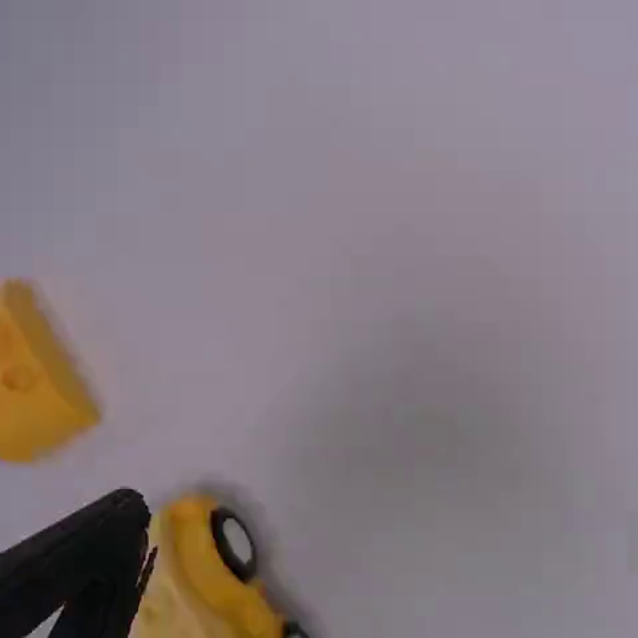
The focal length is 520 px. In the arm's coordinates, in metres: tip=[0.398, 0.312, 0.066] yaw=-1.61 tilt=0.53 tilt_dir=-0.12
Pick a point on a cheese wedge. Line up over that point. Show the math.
Cheese wedge: at (23, 378)
Where the gripper would land: (387, 438)
Offset right in the image ~ -0.126 m
Offset up in the image ~ 0.024 m
Image right, in the arm's axes = (cos(yaw), sin(yaw)) = (cos(-1.61), sin(-1.61)) = (-0.039, -0.999)
Image up, in the arm's axes = (-sin(yaw), cos(yaw)) = (0.999, -0.039)
Move = offset right * image right + offset up * image up = -0.126 * (-0.039, -0.999) + 0.024 * (0.999, -0.039) = (0.029, 0.125) m
Goal = tip + move = (0.398, 0.312) + (0.029, 0.125) = (0.427, 0.437) m
Distance to move = sqrt(0.029**2 + 0.125**2) = 0.128 m
Lined up before moving (within 0.02 m)? 0.128 >= 0.02, so no
